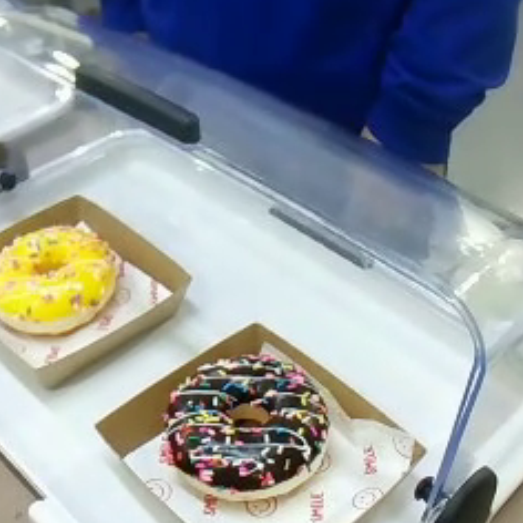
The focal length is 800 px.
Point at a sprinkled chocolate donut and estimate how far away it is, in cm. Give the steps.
Pixel: (249, 422)
Edges: (165, 427), (326, 427)
Size in pixels = 326 - 165 = 161 px
Actual size ~ 9.0 cm
Depth = focal length * actual size / size in pixels = 800 * 9.0 / 161 = 44.7 cm
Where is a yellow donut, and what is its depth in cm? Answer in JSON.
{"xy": [52, 282], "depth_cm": 53.9}
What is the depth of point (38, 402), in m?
0.509
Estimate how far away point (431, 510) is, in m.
0.372
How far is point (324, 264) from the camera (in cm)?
57.8
